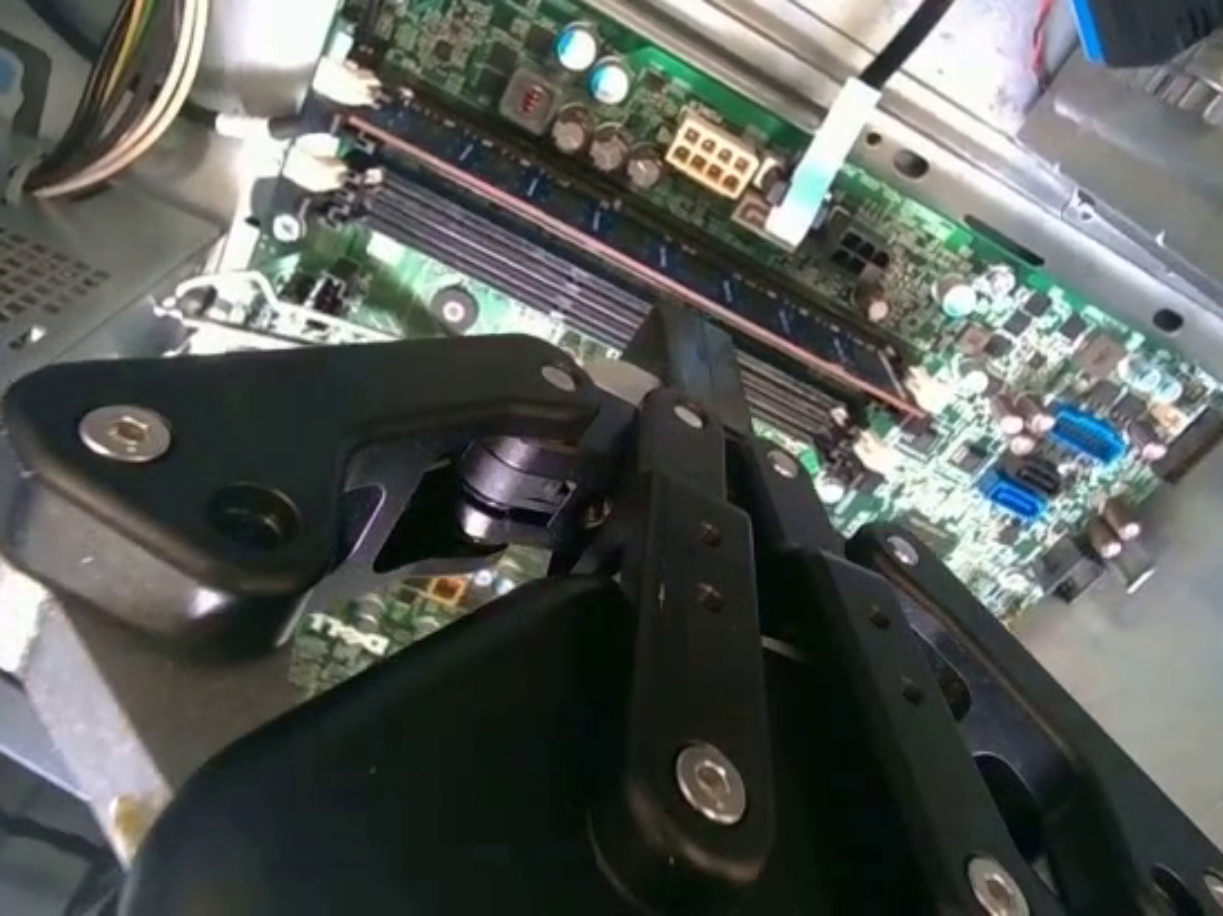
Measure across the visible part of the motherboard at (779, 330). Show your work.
Real size ≈ 23.6 cm
Edges: (318, 80), (1141, 526)
Size in the image = √((1141 − 318)² + (526 − 80)²) = 936 px
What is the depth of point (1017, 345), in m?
0.226
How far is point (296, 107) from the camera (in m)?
0.206
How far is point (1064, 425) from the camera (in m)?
0.233
